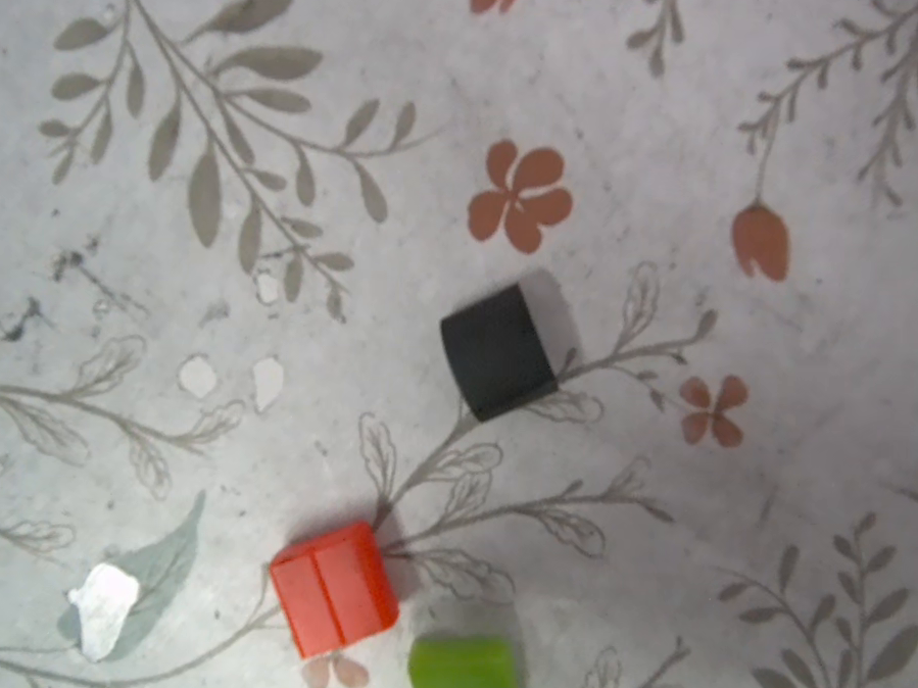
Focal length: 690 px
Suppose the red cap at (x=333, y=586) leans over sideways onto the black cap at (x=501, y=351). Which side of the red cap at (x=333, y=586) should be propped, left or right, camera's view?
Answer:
right
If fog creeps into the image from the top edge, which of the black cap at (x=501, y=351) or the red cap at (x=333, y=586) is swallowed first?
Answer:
the black cap
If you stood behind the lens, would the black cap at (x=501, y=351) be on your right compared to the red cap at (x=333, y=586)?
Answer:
yes
